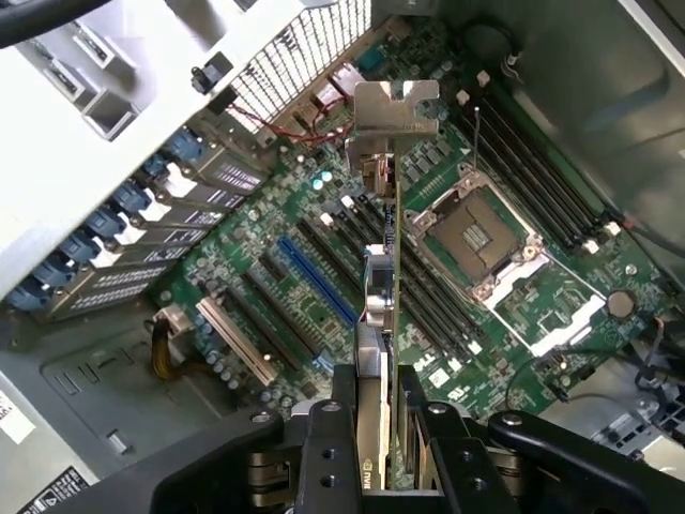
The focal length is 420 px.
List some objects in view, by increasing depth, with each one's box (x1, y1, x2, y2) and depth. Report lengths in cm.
- blue plastic latch: [111, 180, 152, 214]; 21.8 cm
- blue plastic latch: [86, 206, 126, 239]; 22.0 cm
- blue plastic latch: [59, 230, 101, 263]; 22.1 cm
- blue plastic latch: [32, 255, 76, 288]; 22.2 cm
- blue plastic latch: [6, 277, 49, 312]; 22.4 cm
- black RAM slot: [485, 94, 603, 227]; 31.9 cm
- black RAM slot: [296, 220, 364, 294]; 32.7 cm
- blue expansion slot: [278, 237, 359, 327]; 32.9 cm
- black RAM slot: [258, 253, 286, 282]; 33.0 cm
- black RAM slot: [357, 195, 485, 336]; 33.1 cm
- black RAM slot: [242, 273, 318, 358]; 33.5 cm
- black RAM slot: [224, 289, 303, 372]; 33.6 cm
- green motherboard: [152, 19, 669, 418]; 33.9 cm

